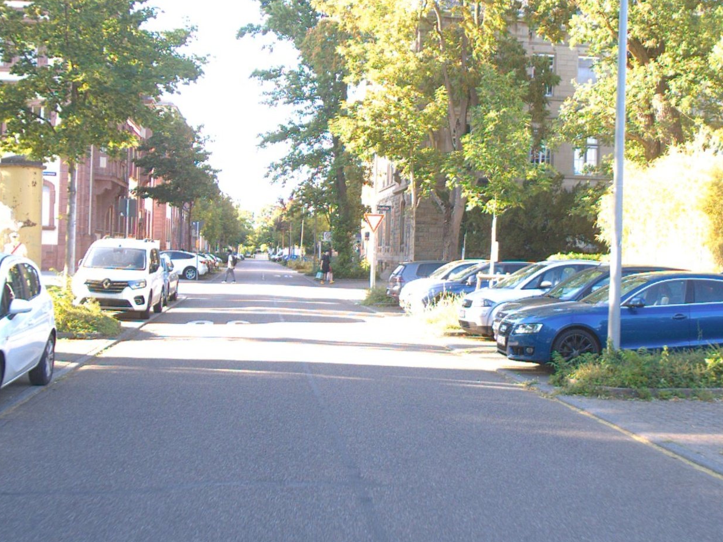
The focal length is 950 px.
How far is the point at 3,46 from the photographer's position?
1795cm

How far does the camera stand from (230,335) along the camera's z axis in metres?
18.3

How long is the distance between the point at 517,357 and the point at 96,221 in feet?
163

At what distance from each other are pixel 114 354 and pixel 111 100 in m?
5.25

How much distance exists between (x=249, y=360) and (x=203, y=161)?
4591cm

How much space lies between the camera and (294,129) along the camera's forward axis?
201 ft

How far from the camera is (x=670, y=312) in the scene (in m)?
13.5

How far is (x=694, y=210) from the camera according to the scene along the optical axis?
74.5 ft

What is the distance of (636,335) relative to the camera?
1337 cm

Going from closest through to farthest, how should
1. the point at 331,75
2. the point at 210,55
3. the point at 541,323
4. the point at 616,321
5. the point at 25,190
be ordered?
the point at 616,321, the point at 541,323, the point at 210,55, the point at 25,190, the point at 331,75

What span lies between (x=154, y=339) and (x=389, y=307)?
13.1 meters

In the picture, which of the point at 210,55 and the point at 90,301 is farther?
the point at 90,301

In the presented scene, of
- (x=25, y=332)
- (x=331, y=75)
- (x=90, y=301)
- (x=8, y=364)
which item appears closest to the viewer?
(x=8, y=364)

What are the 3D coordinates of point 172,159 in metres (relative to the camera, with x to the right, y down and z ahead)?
(-11.69, -6.62, 58.70)

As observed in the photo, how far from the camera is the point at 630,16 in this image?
477 inches

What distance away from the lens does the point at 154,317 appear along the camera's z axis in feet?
76.5

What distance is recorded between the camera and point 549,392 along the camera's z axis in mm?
11547

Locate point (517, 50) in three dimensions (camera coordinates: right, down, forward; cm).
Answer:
(938, -1267, 5689)

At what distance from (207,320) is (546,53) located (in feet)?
159

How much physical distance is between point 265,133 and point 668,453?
5578cm

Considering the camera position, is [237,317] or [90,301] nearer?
[90,301]

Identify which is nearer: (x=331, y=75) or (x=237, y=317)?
(x=237, y=317)

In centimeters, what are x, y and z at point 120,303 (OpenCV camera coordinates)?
(-552, 71, 2181)
